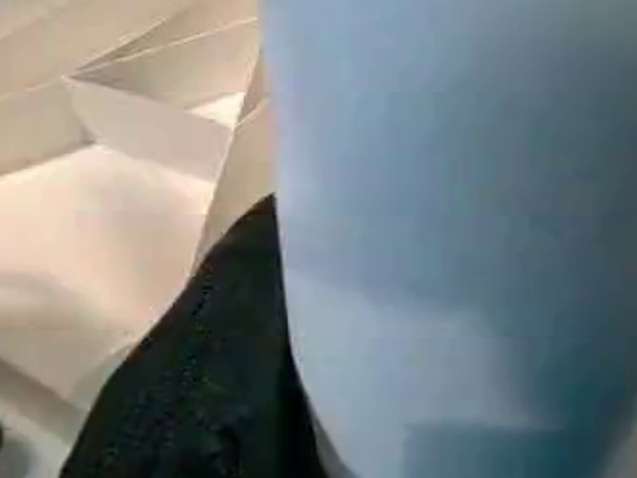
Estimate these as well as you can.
Is the leg at (565, 75) in front of pixel (248, 444), as seen from the camera? Return a boolean.
Answer: True
Using depth, how far is pixel (248, 444) from pixel (388, 167) in cm? A rough figure will do.
Answer: 3
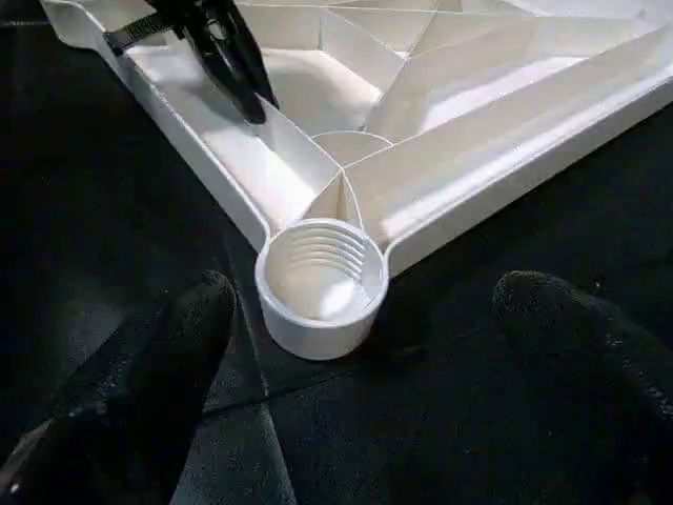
Is pixel (224, 216) in front of pixel (271, 28), as seen from the camera? Return a boolean.
Answer: True
Using depth, how far is pixel (271, 28) from pixel (242, 242) in cm? A rough figure will do.
Answer: 24
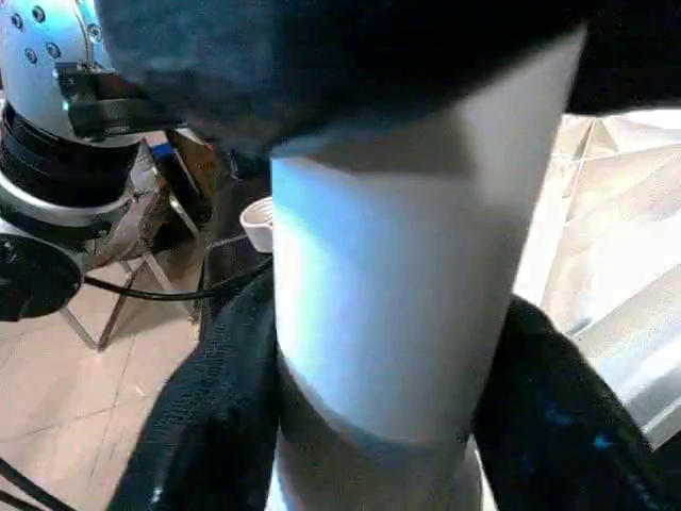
Is pixel (411, 298) in front of pixel (253, 318), as seen from the camera? Return a boolean.
Answer: True
Using depth, how far is pixel (242, 352) from the leg at (404, 297) in cm? A rough figure will do.
Answer: 3
